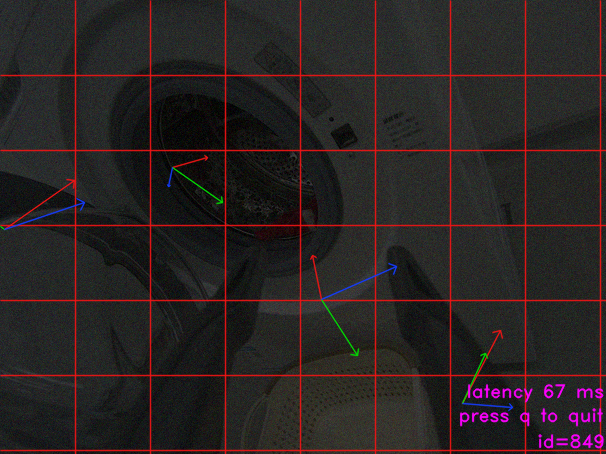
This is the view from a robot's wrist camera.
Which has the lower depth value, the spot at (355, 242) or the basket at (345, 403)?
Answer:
spot at (355, 242)
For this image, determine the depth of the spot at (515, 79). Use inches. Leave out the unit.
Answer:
28.6
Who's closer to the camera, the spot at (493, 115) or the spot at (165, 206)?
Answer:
spot at (165, 206)
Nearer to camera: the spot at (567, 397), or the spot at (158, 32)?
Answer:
spot at (158, 32)
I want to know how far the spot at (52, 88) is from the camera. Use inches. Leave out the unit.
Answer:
14.2
